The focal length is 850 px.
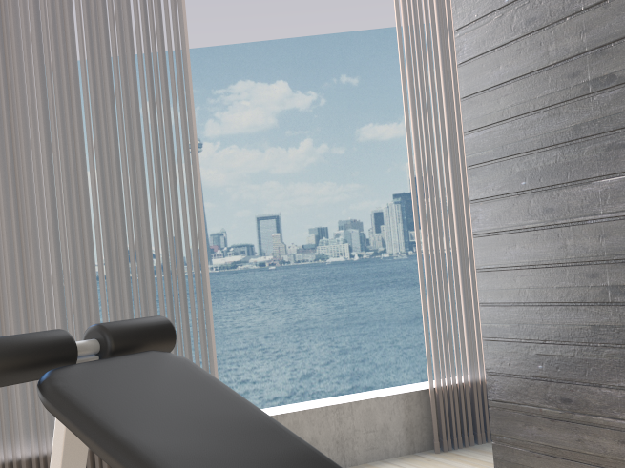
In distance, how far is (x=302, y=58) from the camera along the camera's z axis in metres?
32.7

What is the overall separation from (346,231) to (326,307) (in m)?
3.02

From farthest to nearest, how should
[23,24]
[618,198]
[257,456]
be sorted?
[23,24] → [618,198] → [257,456]

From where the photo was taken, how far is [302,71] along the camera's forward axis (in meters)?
32.7

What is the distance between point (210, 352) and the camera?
10.2 ft

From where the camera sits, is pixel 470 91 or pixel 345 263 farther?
pixel 345 263

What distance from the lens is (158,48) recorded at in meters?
3.12

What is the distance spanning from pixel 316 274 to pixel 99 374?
31.0 m

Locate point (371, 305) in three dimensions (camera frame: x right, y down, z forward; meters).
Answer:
(2.26, 2.73, 32.18)

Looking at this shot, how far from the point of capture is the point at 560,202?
2.69 meters

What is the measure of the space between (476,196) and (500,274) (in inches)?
11.8

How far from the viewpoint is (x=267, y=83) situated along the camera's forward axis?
108ft

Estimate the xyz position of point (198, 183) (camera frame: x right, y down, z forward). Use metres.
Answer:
(-0.42, -0.19, 3.16)

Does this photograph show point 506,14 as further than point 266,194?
No

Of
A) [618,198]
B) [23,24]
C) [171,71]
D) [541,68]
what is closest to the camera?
[618,198]

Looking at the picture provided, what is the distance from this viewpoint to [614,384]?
8.26 feet

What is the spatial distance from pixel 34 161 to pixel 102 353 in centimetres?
153

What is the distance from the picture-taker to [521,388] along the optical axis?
2.91 metres

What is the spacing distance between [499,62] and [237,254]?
2997 cm

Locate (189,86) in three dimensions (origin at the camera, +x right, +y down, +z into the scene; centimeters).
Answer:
(-46, -55, 316)

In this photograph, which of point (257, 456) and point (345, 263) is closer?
point (257, 456)

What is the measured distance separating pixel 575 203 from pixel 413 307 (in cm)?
2973

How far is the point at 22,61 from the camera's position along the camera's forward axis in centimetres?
295
